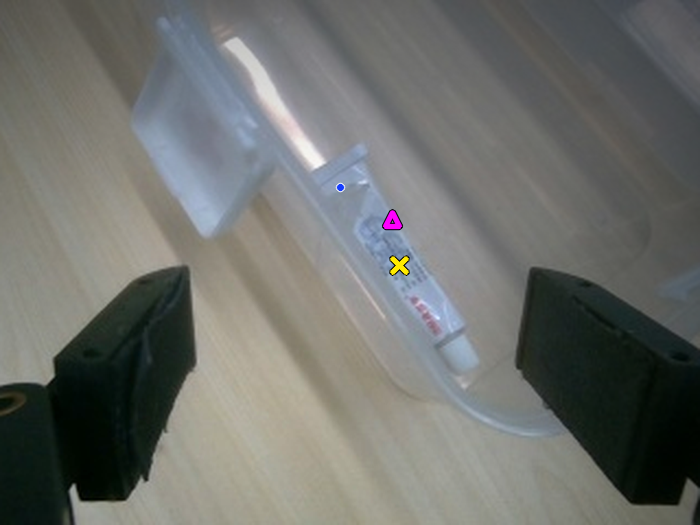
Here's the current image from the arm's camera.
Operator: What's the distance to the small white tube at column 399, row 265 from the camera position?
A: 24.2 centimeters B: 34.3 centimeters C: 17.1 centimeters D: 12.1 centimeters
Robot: A: 24.2 centimeters
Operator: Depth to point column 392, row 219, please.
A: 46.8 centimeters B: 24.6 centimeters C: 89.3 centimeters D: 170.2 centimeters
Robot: B: 24.6 centimeters
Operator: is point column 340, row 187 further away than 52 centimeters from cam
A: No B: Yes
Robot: A: No
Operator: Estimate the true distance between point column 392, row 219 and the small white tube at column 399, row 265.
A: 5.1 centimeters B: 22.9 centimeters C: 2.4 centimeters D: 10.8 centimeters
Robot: C: 2.4 centimeters
